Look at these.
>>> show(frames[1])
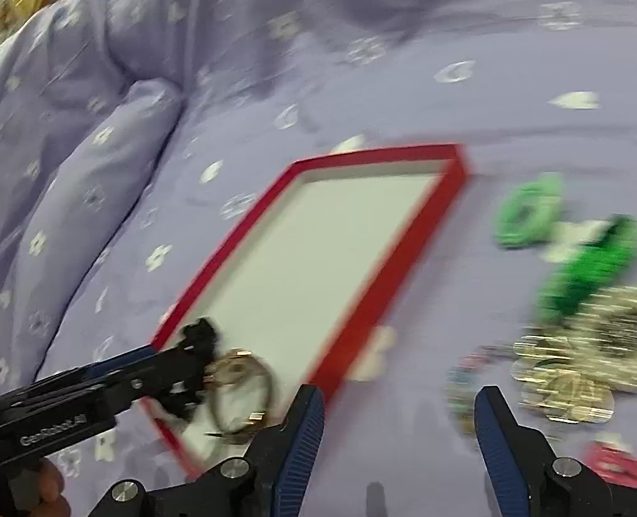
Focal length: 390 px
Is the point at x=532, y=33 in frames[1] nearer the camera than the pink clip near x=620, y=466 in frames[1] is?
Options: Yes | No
No
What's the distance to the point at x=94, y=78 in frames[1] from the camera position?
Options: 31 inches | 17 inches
31 inches
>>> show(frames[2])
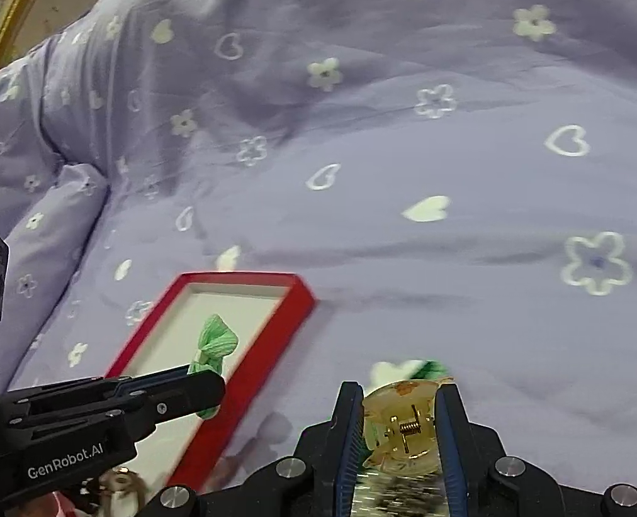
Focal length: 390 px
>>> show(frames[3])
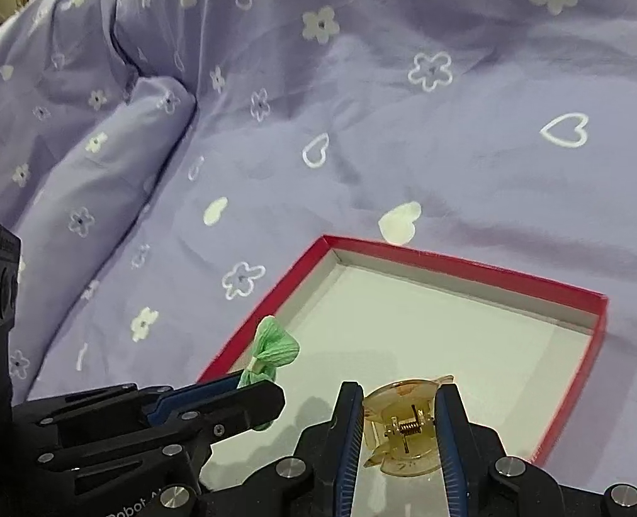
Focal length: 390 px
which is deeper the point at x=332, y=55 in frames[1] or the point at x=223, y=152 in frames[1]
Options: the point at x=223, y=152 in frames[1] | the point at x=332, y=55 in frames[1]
the point at x=223, y=152 in frames[1]
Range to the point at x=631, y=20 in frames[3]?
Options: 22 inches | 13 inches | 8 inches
8 inches
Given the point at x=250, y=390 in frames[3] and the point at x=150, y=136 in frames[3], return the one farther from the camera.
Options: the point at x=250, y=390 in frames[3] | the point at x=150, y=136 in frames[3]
the point at x=150, y=136 in frames[3]
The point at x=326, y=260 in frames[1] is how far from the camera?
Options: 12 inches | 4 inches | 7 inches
12 inches
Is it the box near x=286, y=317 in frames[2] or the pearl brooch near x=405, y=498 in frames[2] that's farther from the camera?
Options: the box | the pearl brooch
the box
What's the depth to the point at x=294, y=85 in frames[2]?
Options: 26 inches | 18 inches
18 inches
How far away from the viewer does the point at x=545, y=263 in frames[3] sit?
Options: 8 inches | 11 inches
8 inches
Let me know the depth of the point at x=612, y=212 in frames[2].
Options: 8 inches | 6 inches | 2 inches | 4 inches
8 inches
